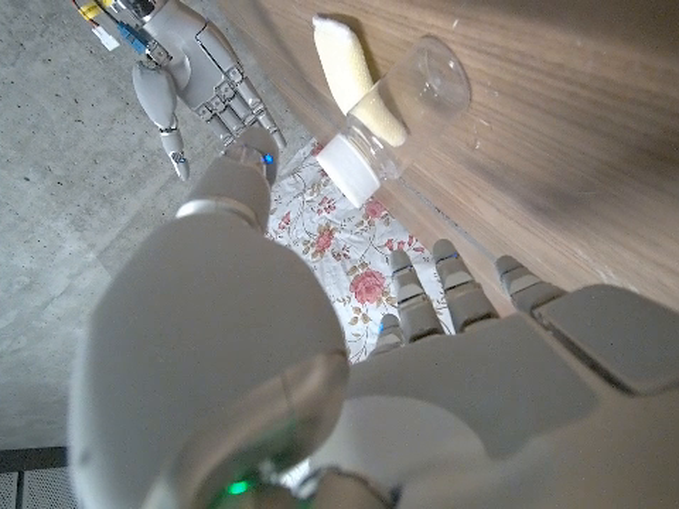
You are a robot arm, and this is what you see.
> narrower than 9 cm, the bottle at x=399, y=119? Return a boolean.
True
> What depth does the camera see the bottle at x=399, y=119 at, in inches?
Around 6.5 in.
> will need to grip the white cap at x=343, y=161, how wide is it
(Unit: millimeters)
Around 21 mm.
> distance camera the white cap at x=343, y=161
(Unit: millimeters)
Around 171 mm.
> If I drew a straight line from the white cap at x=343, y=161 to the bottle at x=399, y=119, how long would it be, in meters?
Around 0.036 m.
